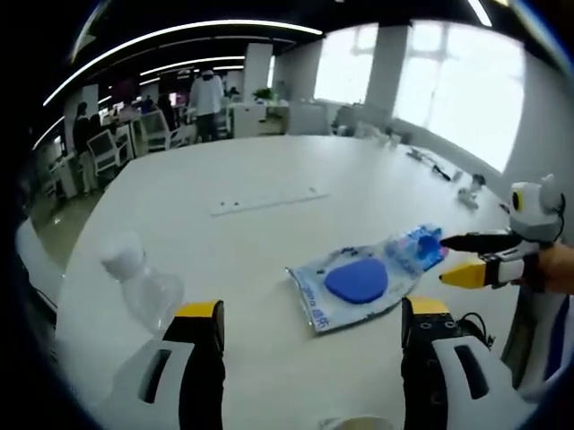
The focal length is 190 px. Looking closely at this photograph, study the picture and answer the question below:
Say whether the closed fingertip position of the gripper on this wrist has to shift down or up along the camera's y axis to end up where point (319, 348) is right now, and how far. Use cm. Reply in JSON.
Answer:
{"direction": "down", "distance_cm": 10.9}

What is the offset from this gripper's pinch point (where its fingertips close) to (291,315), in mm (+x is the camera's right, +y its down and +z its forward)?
(-15, 76, 106)

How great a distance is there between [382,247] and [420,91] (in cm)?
265.9

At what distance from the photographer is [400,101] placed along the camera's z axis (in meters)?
2.093

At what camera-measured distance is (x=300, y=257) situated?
1.032 ft

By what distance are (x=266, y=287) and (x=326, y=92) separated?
14.698ft

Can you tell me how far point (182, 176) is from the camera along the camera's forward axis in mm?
499

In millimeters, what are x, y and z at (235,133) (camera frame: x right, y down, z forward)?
(-1117, -1407, 2678)

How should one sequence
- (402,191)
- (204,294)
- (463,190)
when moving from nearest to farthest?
(204,294), (402,191), (463,190)

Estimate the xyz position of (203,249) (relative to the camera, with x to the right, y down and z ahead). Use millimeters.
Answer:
(-178, 51, 297)

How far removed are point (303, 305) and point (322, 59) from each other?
194.55 inches

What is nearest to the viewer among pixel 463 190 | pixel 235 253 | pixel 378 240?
pixel 235 253

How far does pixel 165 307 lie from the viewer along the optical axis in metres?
0.198

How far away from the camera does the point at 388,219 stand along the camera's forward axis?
440mm

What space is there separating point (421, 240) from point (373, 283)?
173mm

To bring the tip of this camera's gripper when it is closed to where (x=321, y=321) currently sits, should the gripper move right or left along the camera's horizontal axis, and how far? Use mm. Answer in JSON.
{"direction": "right", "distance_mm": 23}

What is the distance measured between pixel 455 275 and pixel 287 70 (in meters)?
6.589

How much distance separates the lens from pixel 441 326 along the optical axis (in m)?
0.062

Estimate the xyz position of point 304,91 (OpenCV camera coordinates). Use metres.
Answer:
(-0.016, -3.449, 4.250)

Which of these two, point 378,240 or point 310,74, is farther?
point 310,74

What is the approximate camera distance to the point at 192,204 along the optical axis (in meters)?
0.392

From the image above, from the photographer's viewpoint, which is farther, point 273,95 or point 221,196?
point 273,95

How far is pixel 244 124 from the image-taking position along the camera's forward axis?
2668mm

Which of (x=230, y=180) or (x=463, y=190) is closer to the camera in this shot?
(x=230, y=180)

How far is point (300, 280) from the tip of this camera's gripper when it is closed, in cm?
13.2

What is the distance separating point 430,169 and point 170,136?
2.666 meters

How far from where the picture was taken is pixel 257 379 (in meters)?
0.156
